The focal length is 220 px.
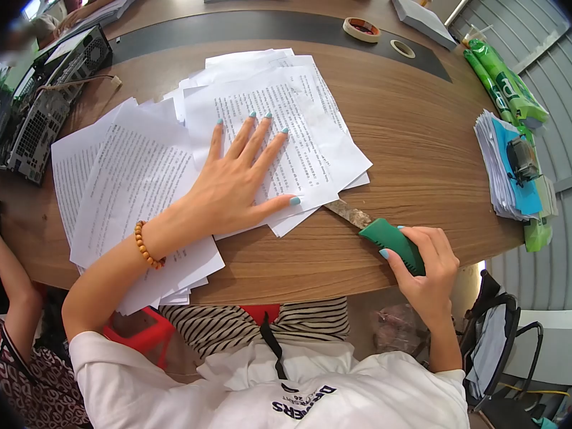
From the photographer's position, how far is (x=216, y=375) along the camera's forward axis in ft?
1.132

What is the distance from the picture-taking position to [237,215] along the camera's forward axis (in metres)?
0.219

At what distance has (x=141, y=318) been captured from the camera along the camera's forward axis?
807 millimetres

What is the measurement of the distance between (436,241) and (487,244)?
0.231 meters

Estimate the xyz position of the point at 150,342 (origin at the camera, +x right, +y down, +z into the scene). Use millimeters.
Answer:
(-517, 481, 613)

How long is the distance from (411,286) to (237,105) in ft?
1.021

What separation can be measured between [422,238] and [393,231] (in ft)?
0.117

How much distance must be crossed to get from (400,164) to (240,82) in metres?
0.258

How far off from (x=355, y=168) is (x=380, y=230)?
0.270 feet

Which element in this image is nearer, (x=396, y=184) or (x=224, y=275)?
(x=224, y=275)

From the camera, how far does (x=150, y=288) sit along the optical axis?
200mm

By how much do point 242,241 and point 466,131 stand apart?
0.497m

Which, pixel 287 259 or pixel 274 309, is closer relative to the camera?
pixel 287 259

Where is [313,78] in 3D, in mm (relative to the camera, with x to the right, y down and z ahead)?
(41, -209, 290)

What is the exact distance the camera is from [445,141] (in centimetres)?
30.9

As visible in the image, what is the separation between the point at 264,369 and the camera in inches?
12.87

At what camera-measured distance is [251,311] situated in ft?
1.651

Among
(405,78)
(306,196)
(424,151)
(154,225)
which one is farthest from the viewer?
(405,78)

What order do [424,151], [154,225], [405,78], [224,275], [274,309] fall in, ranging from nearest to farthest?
[154,225], [224,275], [424,151], [405,78], [274,309]

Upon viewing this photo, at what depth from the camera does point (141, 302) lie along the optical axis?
19.4 cm

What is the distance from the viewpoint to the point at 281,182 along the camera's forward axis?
0.255 metres

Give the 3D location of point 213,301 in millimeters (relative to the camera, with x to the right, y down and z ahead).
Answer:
(-80, 96, 221)
